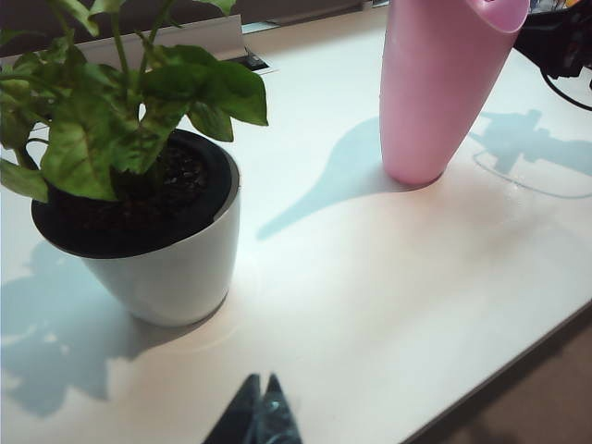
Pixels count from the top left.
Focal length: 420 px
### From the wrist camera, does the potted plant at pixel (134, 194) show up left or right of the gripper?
left

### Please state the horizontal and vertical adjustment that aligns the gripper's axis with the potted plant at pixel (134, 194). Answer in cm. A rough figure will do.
left by 11 centimeters, then down by 4 centimeters

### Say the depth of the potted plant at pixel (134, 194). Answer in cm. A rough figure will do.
29 centimeters

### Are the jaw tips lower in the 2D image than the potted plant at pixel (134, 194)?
yes

